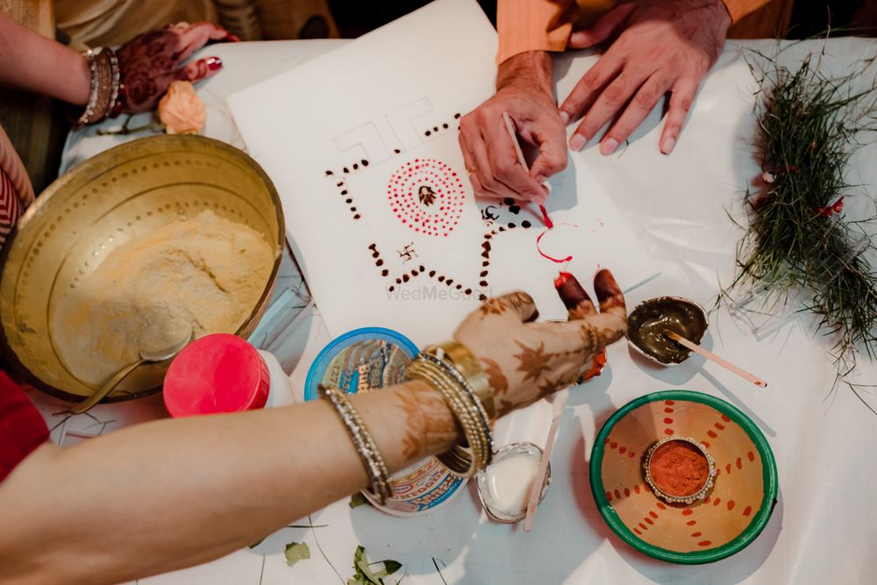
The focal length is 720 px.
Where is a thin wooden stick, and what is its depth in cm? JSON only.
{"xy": [545, 458], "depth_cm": 58.2}
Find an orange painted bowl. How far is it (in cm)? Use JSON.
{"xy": [697, 518], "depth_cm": 58.0}
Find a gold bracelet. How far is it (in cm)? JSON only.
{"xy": [361, 443], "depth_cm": 43.7}
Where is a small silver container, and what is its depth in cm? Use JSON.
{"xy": [486, 478], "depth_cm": 61.6}
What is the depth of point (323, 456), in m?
0.432
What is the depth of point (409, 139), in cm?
76.8
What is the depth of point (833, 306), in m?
0.644
